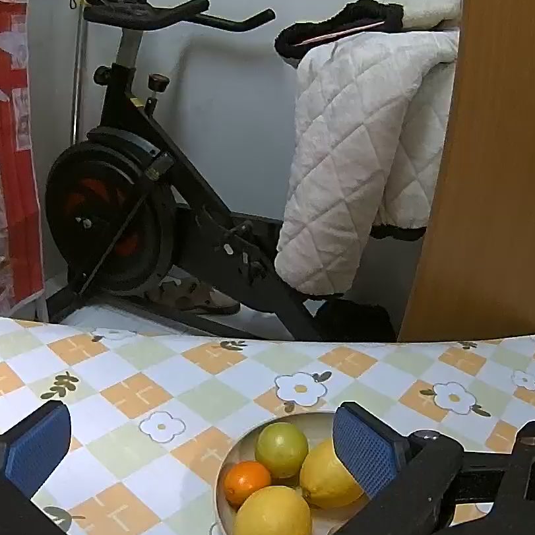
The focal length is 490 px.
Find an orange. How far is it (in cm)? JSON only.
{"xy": [248, 483], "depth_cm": 36.7}
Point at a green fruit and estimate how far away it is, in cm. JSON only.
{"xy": [281, 448], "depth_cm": 39.0}
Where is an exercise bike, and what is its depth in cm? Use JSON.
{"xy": [146, 216], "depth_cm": 132.6}
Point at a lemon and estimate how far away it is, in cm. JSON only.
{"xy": [272, 516], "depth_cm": 32.1}
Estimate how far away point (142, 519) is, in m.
0.372
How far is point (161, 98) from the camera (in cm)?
147.9
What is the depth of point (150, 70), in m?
1.447
